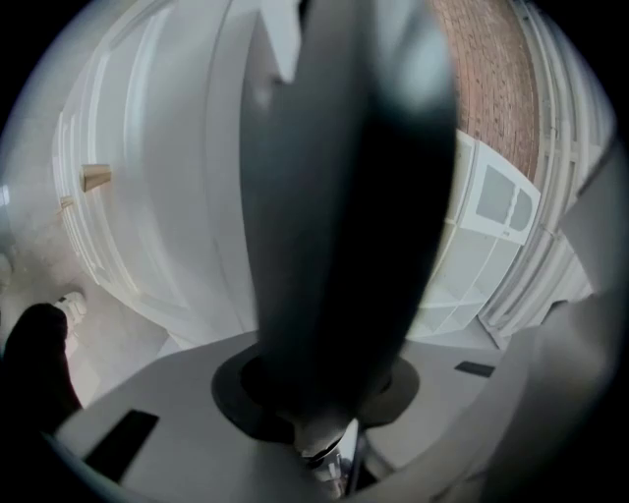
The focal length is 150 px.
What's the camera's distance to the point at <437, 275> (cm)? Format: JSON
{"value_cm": 75.1}

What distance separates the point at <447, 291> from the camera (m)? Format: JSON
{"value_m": 0.636}

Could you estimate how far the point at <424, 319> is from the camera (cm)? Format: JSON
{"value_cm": 81.5}

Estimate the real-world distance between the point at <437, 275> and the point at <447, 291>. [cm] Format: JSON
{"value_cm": 13.7}

